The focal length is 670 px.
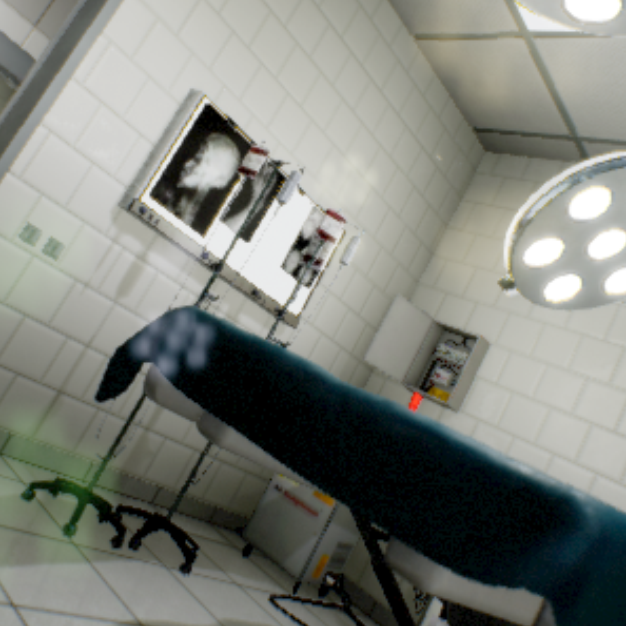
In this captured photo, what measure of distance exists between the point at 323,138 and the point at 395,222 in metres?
0.97

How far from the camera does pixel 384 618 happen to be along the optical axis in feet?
13.8

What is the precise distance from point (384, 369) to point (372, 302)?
1.64 feet

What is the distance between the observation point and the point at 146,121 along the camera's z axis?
3.15 metres

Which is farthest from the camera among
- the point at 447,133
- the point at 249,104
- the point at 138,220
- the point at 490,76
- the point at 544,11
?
the point at 447,133

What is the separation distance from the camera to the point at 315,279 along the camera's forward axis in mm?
4150

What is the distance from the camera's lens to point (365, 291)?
469cm

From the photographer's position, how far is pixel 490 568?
1.94 feet

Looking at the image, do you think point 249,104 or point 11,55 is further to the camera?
point 11,55

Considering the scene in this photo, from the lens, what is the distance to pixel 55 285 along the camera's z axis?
307 centimetres

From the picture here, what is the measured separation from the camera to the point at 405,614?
1340 millimetres

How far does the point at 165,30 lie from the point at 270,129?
84cm

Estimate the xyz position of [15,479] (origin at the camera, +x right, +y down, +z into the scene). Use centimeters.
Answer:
(-128, 70, 290)

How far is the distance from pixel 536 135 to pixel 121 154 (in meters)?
3.00

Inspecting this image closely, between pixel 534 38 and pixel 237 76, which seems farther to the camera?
pixel 534 38

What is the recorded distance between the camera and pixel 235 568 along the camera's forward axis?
11.7 ft

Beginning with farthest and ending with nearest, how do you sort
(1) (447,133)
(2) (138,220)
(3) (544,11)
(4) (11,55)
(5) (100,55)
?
(4) (11,55) > (1) (447,133) > (2) (138,220) > (5) (100,55) > (3) (544,11)

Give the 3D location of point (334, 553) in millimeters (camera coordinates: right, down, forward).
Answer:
(100, 1303, 3891)

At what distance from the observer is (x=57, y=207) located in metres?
2.96

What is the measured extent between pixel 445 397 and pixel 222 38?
8.77 ft

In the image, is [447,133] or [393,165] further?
[447,133]

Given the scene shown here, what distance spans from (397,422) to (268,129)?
10.5ft

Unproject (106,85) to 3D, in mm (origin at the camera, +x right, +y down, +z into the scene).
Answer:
(-952, -1053, 2951)
